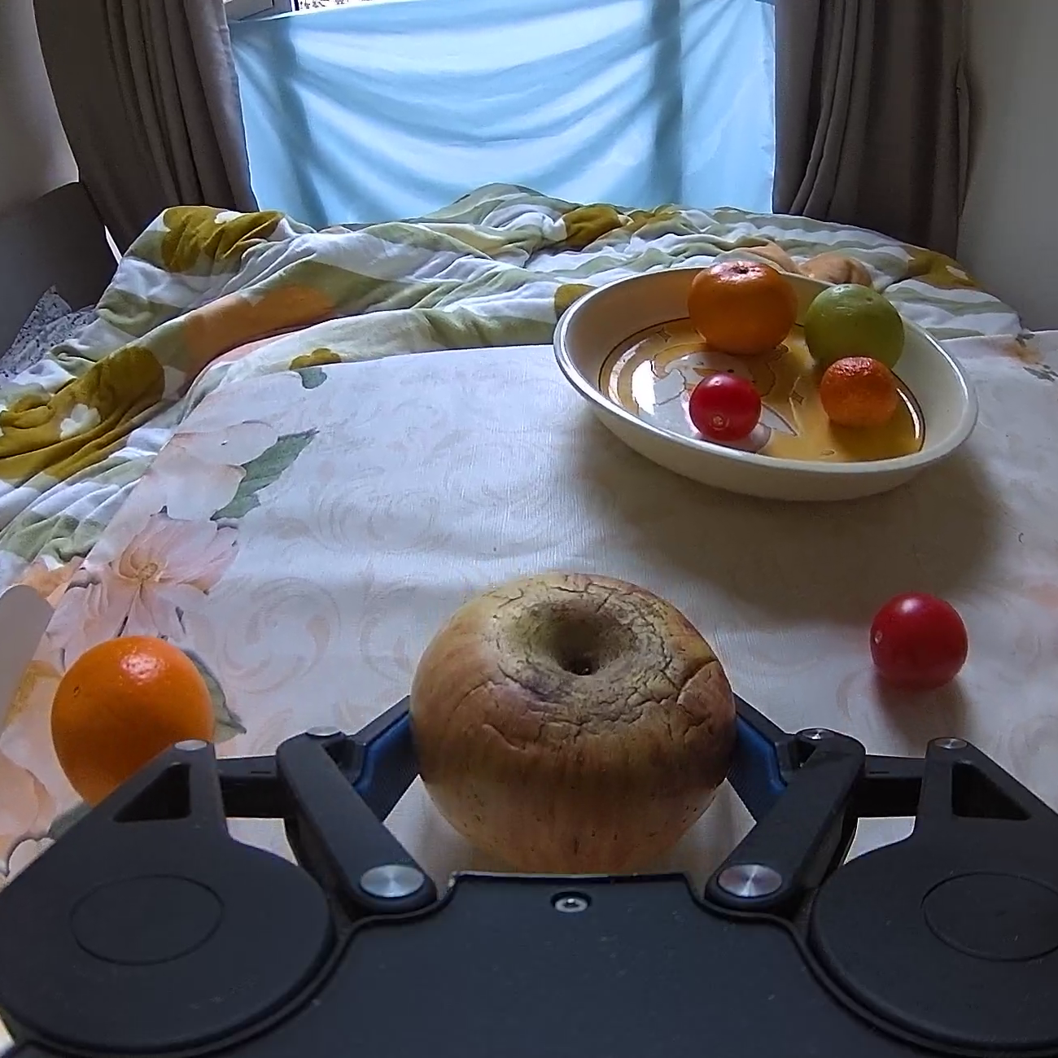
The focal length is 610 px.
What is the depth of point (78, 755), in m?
0.122
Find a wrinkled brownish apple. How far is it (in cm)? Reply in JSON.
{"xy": [571, 717], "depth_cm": 10.0}
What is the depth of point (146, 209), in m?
0.996
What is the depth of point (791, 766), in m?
0.095
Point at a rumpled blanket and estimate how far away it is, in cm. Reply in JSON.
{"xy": [286, 277], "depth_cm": 72.1}
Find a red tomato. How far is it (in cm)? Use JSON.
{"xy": [918, 639], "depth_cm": 15.3}
